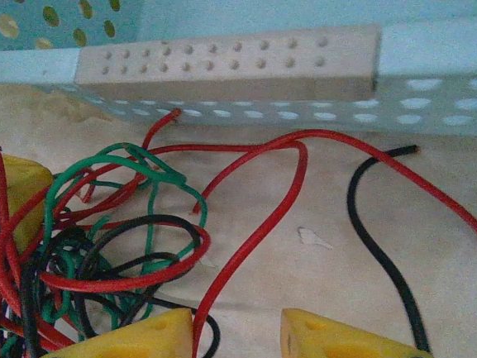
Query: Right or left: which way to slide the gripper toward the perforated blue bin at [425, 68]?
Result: My answer: right.
